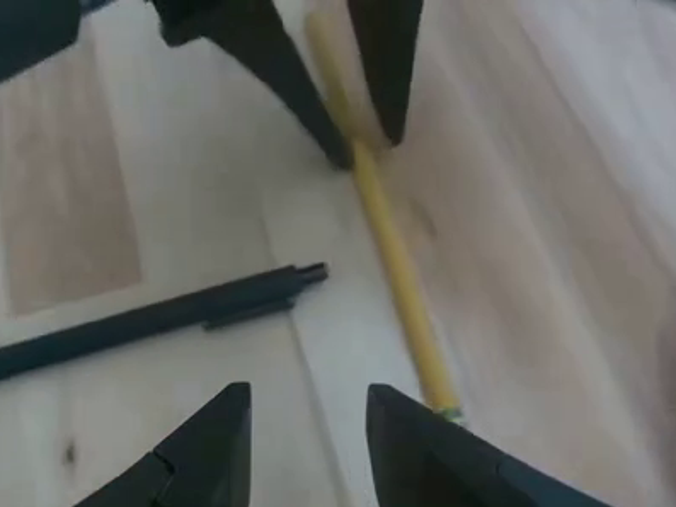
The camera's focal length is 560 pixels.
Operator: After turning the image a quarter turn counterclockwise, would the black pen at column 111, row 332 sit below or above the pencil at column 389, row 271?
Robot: below
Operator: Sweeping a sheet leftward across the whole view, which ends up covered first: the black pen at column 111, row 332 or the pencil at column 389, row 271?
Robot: the pencil
